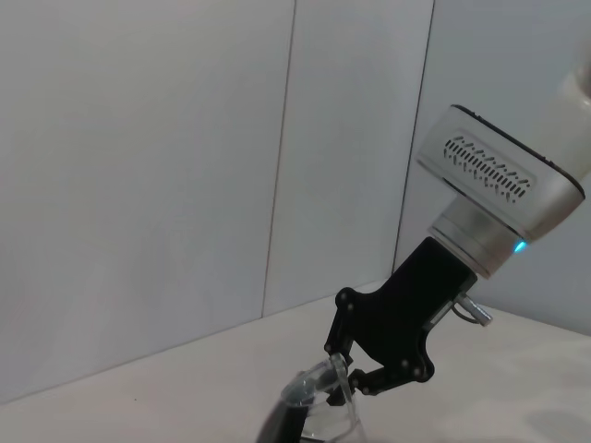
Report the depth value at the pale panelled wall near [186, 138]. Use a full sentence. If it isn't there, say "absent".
In camera coordinates, the pale panelled wall near [186, 138] has a depth of 61.1 centimetres.
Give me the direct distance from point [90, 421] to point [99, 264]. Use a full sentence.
The segment joining point [90, 421] and point [99, 264] has a length of 14.8 centimetres.
